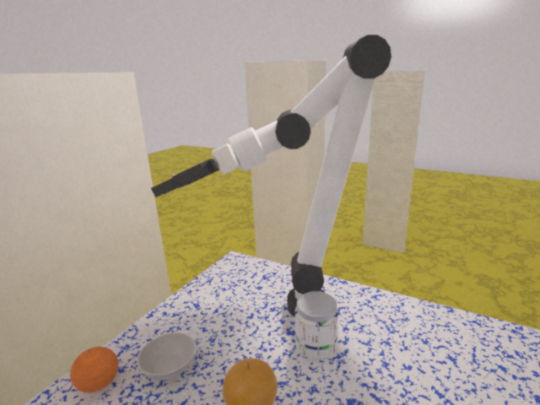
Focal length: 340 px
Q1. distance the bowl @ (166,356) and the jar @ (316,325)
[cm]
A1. 28.7 cm

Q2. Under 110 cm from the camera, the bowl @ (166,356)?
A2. Yes

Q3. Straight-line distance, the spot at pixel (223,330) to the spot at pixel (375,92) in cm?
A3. 199.5 cm

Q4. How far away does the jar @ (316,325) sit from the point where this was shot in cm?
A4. 59.2 cm

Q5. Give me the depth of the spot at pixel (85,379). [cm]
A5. 56.1 cm

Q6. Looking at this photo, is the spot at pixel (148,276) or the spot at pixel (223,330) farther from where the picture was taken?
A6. The spot at pixel (148,276)

